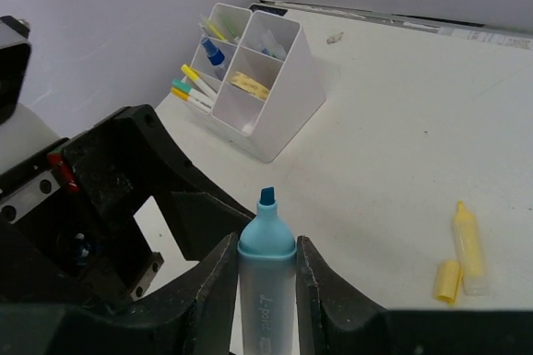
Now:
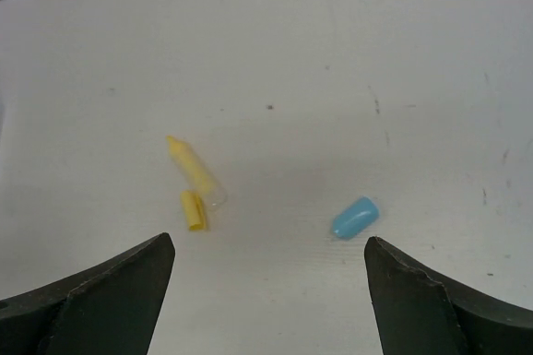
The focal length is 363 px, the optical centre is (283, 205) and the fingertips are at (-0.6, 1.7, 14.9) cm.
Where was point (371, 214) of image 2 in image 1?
out of view
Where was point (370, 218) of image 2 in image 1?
out of view
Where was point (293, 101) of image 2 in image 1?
out of view
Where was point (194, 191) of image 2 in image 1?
[461, 266]
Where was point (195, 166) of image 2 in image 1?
[473, 244]
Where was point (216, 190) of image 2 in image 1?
[481, 278]
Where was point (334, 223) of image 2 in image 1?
out of view
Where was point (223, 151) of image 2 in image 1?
[509, 248]
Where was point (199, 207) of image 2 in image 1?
[458, 283]
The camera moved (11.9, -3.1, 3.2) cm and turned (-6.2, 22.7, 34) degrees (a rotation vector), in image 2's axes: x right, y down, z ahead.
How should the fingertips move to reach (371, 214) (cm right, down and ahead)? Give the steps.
In image 1: out of view, so can't triangulate
Depth ≈ 33.2 cm
Right of the camera = (x − centre x) × depth / focal length = (371 − 283) × 33.2 / 363 = 8.0 cm
Down from the camera = (y − centre y) × depth / focal length = (214 − 205) × 33.2 / 363 = 0.8 cm
Offset = (right, down, depth) − fingertips = (8.0, 0.8, 33.2) − (-0.6, 1.7, 14.9) = (8.6, -0.9, 18.3) cm
Would the fingertips close on that exact spot? no
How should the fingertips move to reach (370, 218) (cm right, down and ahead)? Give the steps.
In image 1: out of view, so can't triangulate
Depth ≈ 33.3 cm
Right of the camera = (x − centre x) × depth / focal length = (370 − 283) × 33.3 / 363 = 8.0 cm
Down from the camera = (y − centre y) × depth / focal length = (218 − 205) × 33.3 / 363 = 1.2 cm
Offset = (right, down, depth) − fingertips = (8.0, 1.2, 33.3) − (-0.6, 1.7, 14.9) = (8.6, -0.5, 18.4) cm
Would the fingertips close on that exact spot? no
